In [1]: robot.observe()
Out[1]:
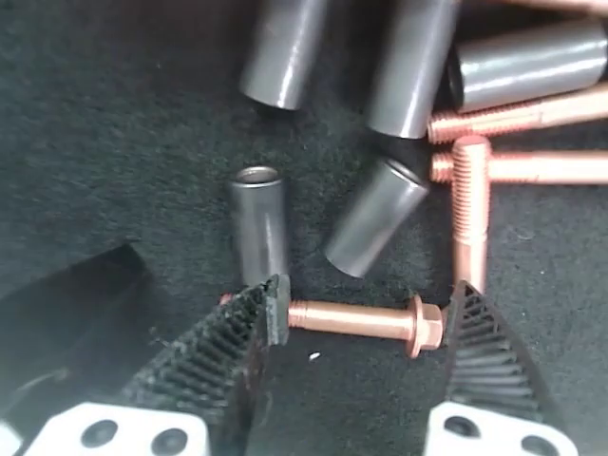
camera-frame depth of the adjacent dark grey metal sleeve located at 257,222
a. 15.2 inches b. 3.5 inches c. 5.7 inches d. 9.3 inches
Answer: c
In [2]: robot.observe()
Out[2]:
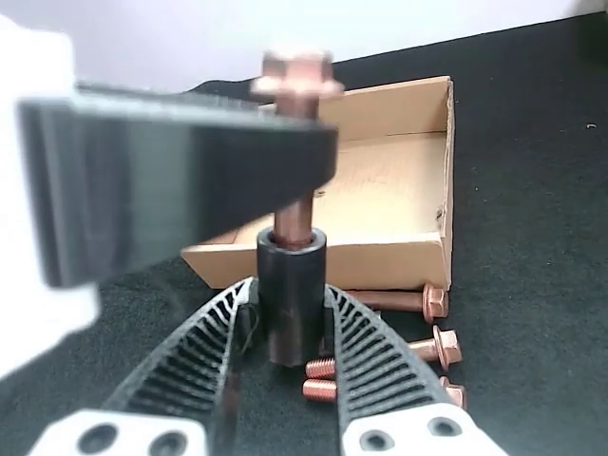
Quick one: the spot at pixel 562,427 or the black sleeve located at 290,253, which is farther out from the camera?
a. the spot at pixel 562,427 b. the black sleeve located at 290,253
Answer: a
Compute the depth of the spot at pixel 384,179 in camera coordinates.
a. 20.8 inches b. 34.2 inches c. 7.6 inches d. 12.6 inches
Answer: d
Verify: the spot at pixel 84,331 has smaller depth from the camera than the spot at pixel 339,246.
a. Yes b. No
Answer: b
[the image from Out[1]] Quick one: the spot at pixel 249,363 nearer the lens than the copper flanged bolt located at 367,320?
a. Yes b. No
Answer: a
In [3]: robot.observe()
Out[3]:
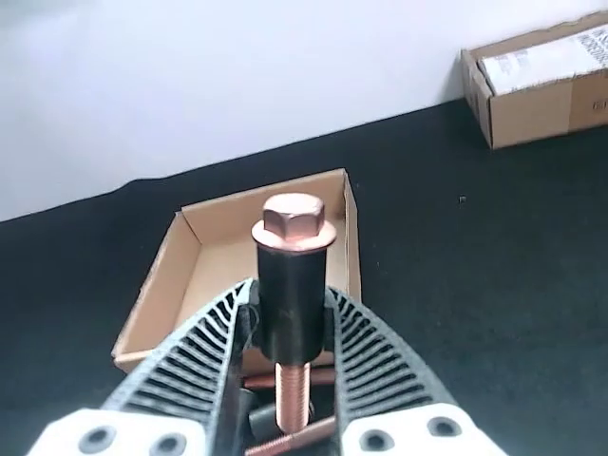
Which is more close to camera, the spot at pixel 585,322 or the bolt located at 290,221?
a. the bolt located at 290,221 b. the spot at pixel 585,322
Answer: a
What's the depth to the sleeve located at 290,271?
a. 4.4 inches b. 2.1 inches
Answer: a
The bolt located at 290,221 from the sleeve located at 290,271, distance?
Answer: 0.5 inches
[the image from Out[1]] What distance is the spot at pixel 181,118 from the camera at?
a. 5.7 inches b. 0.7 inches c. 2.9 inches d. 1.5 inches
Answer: a
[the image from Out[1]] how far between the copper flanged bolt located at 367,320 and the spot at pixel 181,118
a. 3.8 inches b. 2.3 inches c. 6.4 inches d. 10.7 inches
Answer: a
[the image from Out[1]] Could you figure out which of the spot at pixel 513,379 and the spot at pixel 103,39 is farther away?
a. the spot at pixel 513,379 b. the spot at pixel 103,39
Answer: b
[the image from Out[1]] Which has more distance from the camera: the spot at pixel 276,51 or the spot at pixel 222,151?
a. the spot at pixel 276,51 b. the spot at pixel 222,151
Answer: b
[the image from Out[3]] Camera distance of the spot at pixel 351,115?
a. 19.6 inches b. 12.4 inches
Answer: a
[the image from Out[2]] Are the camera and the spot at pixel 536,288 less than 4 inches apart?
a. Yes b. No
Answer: b
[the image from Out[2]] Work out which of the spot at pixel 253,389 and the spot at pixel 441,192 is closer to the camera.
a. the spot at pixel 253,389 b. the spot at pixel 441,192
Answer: a
